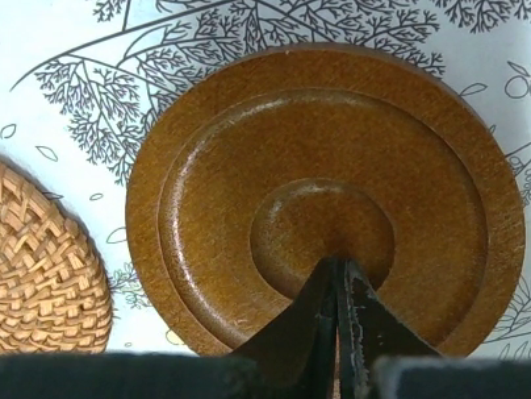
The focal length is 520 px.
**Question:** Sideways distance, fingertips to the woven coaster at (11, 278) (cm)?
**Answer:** Left 10.5 centimetres.

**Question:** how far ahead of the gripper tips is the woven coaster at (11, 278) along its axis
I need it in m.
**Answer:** 0.005 metres.

